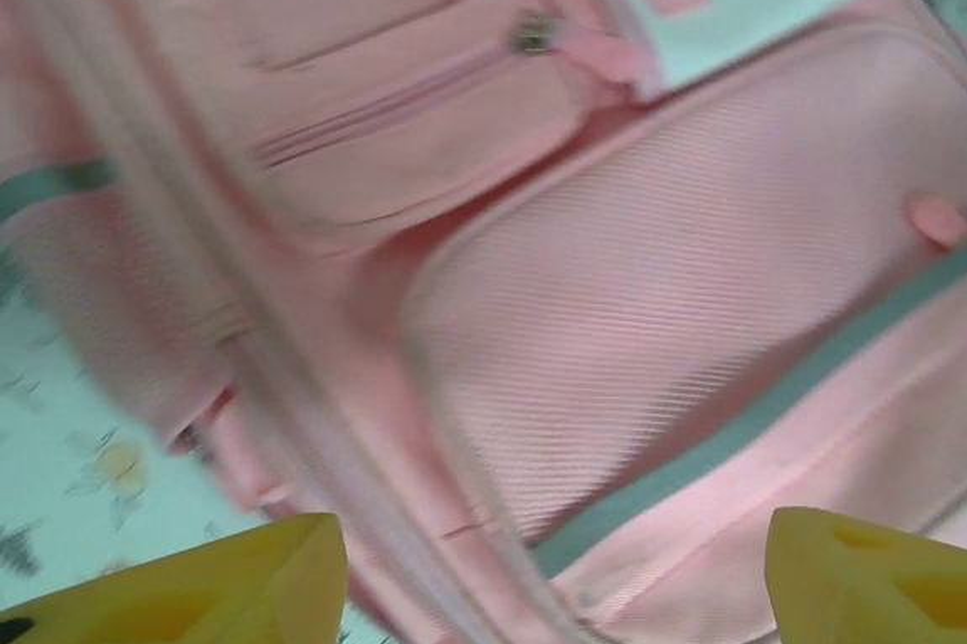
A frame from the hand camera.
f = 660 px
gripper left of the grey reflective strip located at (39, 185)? no
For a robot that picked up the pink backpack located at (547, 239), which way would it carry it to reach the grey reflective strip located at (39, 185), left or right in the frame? left
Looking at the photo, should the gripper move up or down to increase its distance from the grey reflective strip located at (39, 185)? down
